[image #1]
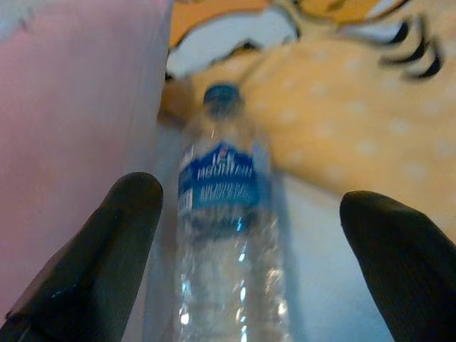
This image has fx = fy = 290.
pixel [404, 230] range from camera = 7.0 centimetres
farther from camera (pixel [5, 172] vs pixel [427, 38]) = pixel [427, 38]
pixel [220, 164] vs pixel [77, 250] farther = pixel [220, 164]
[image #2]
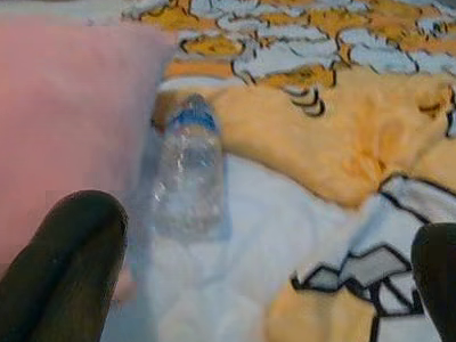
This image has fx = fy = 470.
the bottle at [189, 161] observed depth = 45.1 centimetres
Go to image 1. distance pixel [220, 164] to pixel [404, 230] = 11.1 centimetres
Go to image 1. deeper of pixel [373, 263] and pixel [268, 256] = pixel [268, 256]
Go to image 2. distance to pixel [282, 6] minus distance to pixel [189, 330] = 77.5 centimetres
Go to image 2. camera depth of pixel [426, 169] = 40.3 centimetres
